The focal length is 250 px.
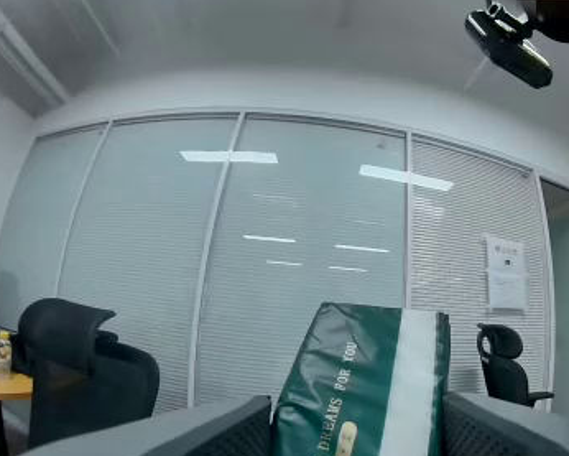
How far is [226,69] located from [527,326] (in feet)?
9.210

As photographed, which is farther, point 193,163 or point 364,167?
point 193,163

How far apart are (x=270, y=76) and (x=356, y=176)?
1.063m

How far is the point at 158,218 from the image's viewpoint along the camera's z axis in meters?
1.491

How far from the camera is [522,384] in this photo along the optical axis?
0.503 m

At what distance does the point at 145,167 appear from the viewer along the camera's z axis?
164.7cm

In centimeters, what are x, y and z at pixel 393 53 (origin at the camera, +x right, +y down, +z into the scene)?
(80.0, -150.1, 180.1)

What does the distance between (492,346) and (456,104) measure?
1.773m

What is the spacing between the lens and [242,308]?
1.243m

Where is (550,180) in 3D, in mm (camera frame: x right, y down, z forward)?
(2002, -512, 1273)

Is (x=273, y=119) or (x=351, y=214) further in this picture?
(x=273, y=119)

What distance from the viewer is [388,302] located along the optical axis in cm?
115.1

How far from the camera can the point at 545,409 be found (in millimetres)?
711

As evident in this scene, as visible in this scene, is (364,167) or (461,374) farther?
(364,167)

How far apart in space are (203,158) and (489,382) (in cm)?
205.6

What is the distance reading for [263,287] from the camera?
1.268 metres

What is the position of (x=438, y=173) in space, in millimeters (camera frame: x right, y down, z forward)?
(943, -386, 1390)

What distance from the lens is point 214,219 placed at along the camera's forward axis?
1434 mm

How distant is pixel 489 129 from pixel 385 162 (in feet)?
3.234

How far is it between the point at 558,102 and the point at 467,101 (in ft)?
4.088

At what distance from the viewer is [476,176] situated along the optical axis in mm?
1356
